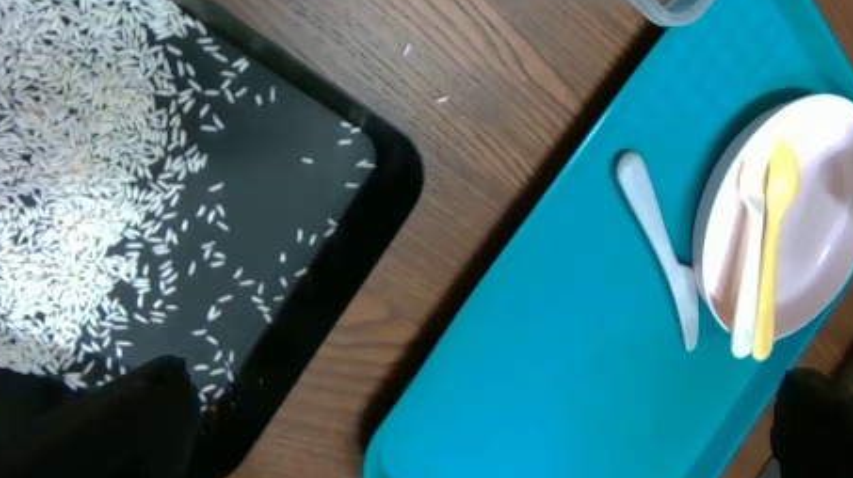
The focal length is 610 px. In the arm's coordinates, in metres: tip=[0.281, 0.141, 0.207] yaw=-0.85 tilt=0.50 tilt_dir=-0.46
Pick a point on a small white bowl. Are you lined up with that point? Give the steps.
Small white bowl: pixel (820, 123)
Spot straight below the gripper: (274, 132)
Gap right in the picture ≈ 0.365 m
Gap up in the picture ≈ -0.024 m
Picture right, in the arm's axes = (cos(yaw), sin(yaw)) = (cos(-0.85), sin(-0.85)) = (0.660, -0.751)
Picture up, in the arm's axes = (-sin(yaw), cos(yaw)) = (0.751, 0.660)
Move = gap right * picture right + gap up * picture up = 0.365 * (0.660, -0.751) + (-0.024) * (0.751, 0.660) = (0.223, -0.290) m
Goal = tip + move = (0.281, 0.141) + (0.223, -0.290) = (0.504, -0.149) m
Length of the move = sqrt(0.223^2 + (-0.290)^2) = 0.366 m
Lined up (within 0.02 m)? 0.366 >= 0.02, so no
